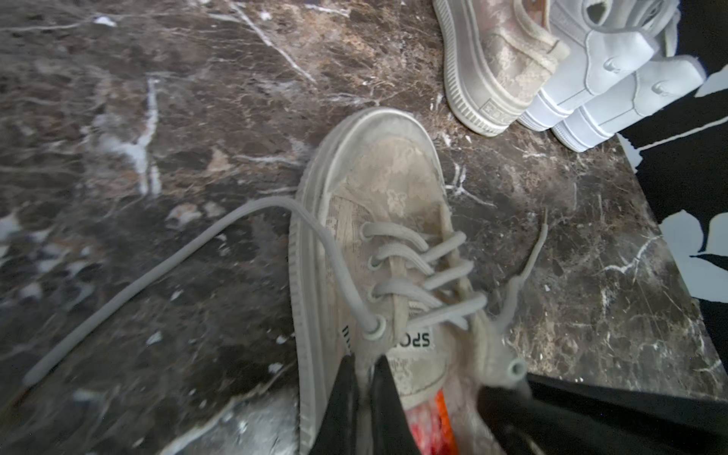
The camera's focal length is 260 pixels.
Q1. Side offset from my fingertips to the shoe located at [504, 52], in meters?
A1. Right: 0.126 m

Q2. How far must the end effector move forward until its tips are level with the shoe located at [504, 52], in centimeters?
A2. 19.4 cm

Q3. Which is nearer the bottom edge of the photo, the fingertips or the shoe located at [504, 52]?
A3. The fingertips

